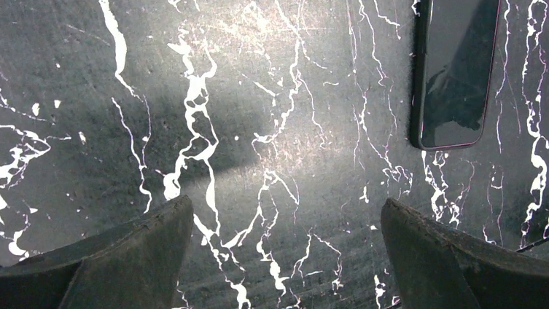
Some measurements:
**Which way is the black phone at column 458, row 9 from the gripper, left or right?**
right

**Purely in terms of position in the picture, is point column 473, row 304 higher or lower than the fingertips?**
lower

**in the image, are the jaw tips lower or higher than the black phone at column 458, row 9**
lower

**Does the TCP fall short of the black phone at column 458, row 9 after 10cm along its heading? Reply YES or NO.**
YES

